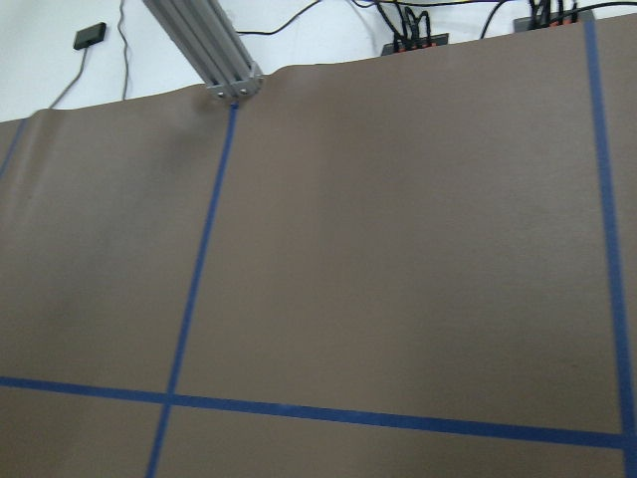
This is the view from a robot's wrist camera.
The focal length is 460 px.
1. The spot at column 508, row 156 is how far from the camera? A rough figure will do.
44 cm.
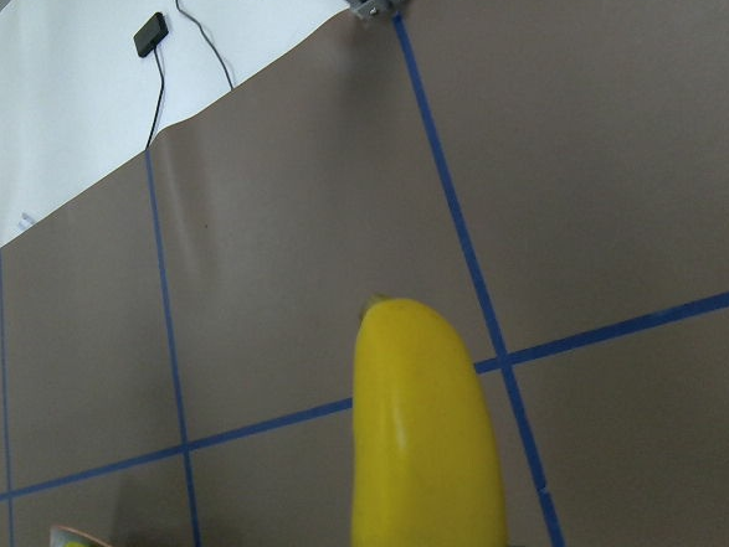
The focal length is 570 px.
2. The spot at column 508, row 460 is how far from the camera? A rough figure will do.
46 cm.
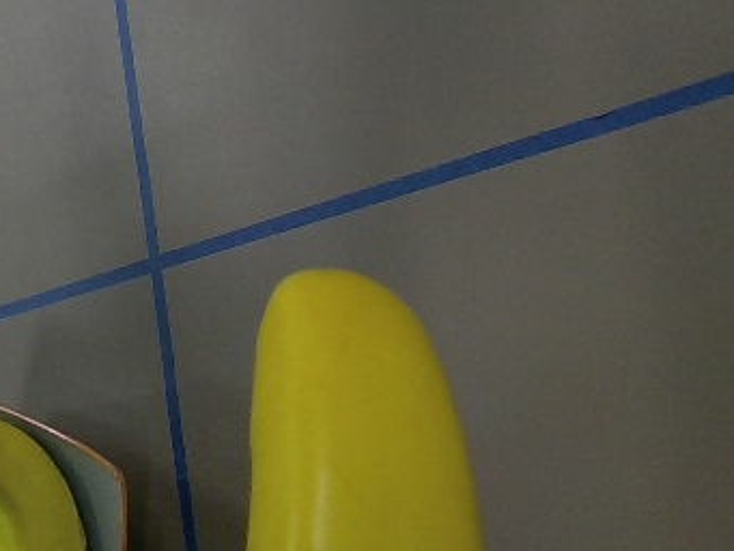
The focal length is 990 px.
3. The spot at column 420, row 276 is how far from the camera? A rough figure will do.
54 cm.
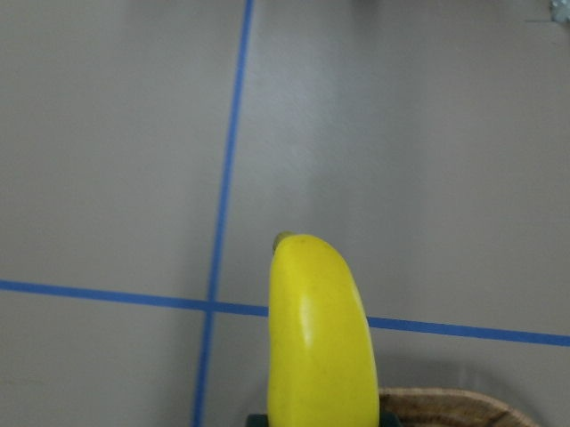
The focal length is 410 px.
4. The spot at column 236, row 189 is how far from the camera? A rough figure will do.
45 cm.
